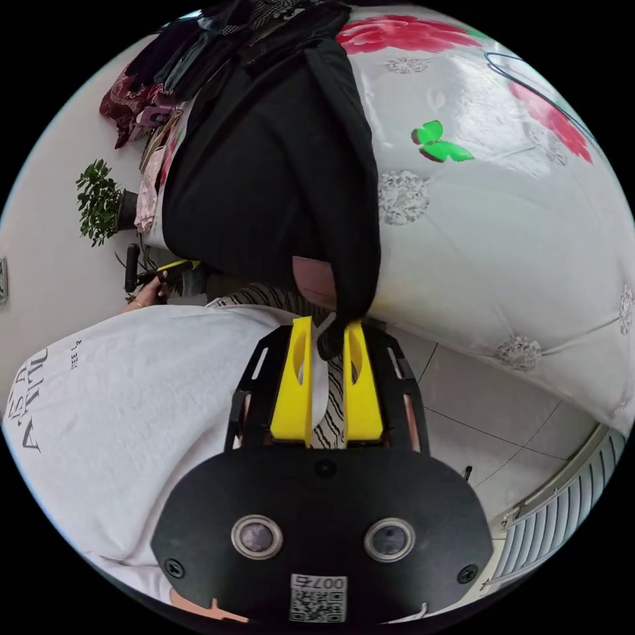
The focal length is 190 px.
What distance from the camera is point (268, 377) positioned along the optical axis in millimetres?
80

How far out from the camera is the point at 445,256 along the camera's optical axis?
0.093m

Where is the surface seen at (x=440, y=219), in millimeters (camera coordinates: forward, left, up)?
(88, -74, 63)

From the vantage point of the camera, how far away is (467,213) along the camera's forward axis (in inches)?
3.04

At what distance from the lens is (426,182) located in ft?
0.277

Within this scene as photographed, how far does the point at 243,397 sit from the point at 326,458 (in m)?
0.044

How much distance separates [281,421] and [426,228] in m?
0.129

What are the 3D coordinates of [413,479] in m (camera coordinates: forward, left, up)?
(0.038, -0.027, -0.045)

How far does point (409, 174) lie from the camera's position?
0.088 meters

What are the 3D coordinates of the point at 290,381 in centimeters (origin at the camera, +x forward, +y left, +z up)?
(7.8, 1.2, -2.5)

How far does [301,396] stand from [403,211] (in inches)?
4.79

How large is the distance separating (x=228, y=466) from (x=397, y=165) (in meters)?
0.175

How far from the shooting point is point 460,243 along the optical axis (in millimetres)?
85

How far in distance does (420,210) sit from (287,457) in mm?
140

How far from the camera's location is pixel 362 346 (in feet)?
0.308

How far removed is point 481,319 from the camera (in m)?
0.091

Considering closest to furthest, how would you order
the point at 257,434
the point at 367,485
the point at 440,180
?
the point at 367,485 → the point at 257,434 → the point at 440,180

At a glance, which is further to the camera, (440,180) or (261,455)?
(440,180)

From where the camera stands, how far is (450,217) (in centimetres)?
8.4

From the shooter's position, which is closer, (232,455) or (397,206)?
(232,455)

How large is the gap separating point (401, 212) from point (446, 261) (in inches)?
1.64

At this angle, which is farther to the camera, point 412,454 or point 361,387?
point 361,387

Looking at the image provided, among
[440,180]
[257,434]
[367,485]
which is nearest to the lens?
[367,485]
